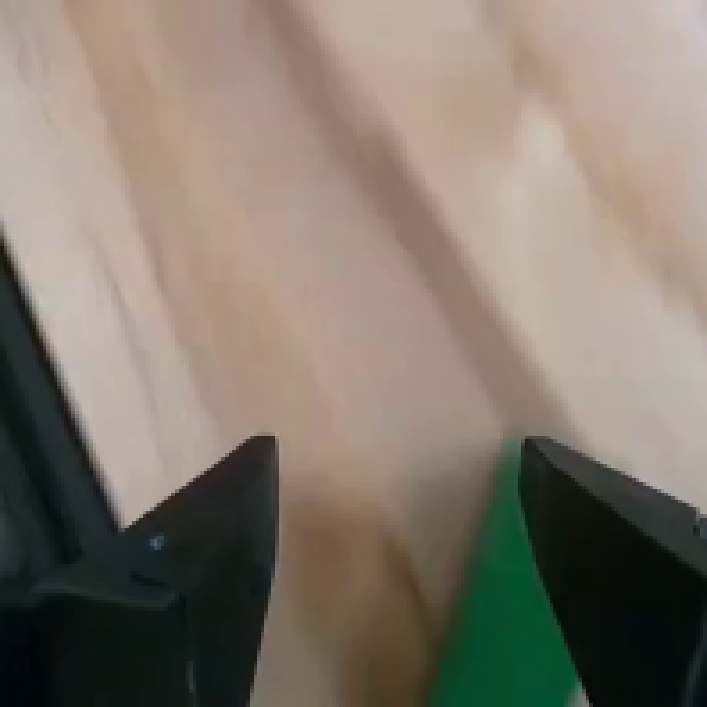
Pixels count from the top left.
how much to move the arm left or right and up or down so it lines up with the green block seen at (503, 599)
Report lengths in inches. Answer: Roughly 0.7 inches to the right and 1.4 inches down.
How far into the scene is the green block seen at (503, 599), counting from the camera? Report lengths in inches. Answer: 5.0 inches or so.
